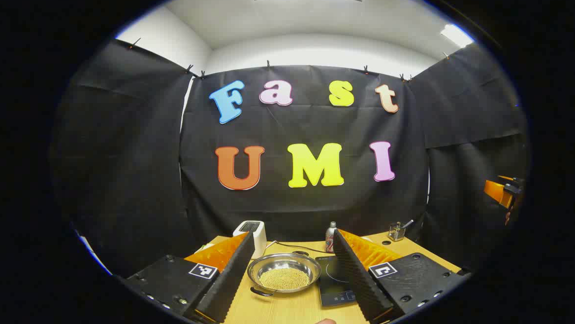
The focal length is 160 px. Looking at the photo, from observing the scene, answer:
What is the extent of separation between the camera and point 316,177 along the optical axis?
2.930ft

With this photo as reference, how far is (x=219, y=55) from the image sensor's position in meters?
1.23

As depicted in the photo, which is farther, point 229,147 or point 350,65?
point 350,65

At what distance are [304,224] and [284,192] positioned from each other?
0.25m

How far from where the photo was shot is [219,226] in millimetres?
860

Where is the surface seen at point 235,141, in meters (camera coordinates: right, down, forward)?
(-0.322, -0.141, 0.922)

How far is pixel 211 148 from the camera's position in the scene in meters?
0.92

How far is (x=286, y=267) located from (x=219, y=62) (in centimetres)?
190.6

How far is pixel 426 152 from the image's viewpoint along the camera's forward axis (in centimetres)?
81.0

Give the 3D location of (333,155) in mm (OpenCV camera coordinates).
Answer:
(269, -44, 905)

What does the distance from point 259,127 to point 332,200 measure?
2.169 ft

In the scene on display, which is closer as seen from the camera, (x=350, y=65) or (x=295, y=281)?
(x=295, y=281)

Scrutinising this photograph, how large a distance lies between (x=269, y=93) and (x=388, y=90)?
921 millimetres

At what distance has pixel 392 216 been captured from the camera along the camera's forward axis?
798mm

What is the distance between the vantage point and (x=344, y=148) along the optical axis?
91.1cm

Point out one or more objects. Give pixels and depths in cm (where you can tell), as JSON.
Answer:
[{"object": "black induction cooktop", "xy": [333, 283]}, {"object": "steel pot", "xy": [283, 275], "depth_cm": 44.7}, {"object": "small bottle", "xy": [331, 235]}, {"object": "wooden table", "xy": [288, 312]}, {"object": "glass holder", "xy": [398, 230]}, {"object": "white toaster", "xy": [259, 240], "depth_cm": 58.4}]

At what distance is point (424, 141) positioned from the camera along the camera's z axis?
0.81 m
